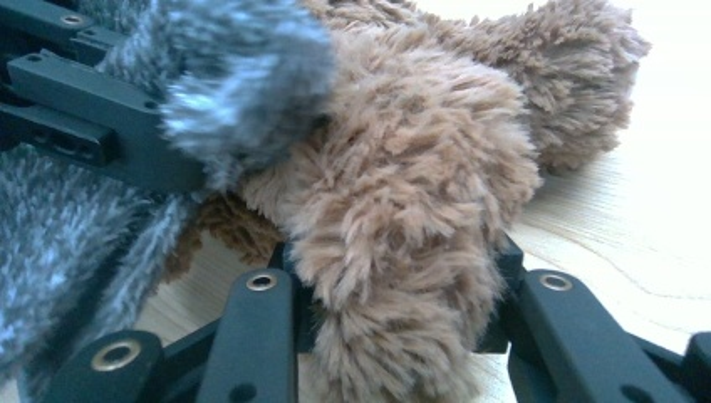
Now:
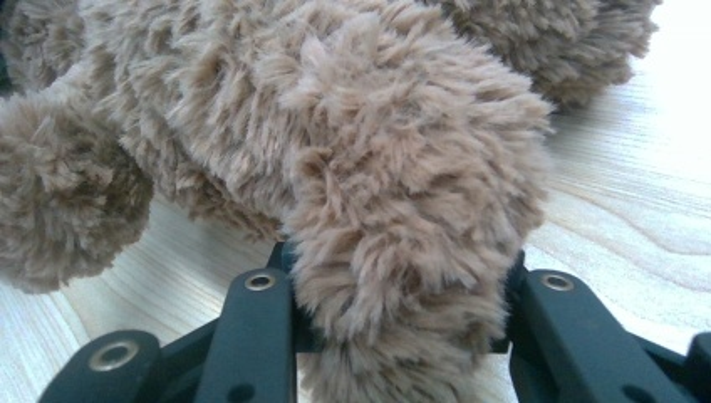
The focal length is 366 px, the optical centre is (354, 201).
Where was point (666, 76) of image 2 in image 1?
[648, 135]
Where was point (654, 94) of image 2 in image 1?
[638, 151]
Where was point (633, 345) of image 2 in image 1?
on the gripper
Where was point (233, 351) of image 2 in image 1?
on the gripper
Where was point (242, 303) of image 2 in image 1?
on the gripper
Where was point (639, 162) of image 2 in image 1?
[624, 211]
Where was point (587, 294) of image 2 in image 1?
on the gripper
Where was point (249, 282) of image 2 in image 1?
on the gripper
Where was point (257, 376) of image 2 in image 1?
on the gripper
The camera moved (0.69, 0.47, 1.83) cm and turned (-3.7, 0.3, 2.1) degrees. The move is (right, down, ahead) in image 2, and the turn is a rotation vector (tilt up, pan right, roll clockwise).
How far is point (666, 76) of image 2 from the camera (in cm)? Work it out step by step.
Match in image 1: (648, 135)
Lens distortion: small
Corrected for the turn = (648, 135) rotated by (3.7, -0.3, -2.1) degrees = (646, 100)
Parallax in y = 100 - 76 = 24 px
Pixels from centre = 100 - 201 = -101 px
Depth = (focal length * move down - pixels from centre * move ahead) / parallax = (366 * 0.47 - (-101) * 1.83) / 24 = (172.02 - (-184.83)) / 24 = 356.85 / 24 = 14.9 cm
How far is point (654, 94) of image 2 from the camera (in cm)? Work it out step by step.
Match in image 1: (638, 151)
Lens distortion: small
Corrected for the turn = (638, 151) rotated by (3.7, -0.3, -2.1) degrees = (636, 116)
Parallax in y = 116 - 94 = 22 px
Pixels from centre = 116 - 201 = -85 px
Depth = (focal length * move down - pixels from centre * move ahead) / parallax = (366 * 0.47 - (-85) * 1.83) / 22 = (172.02 - (-155.55)) / 22 = 327.57 / 22 = 14.9 cm
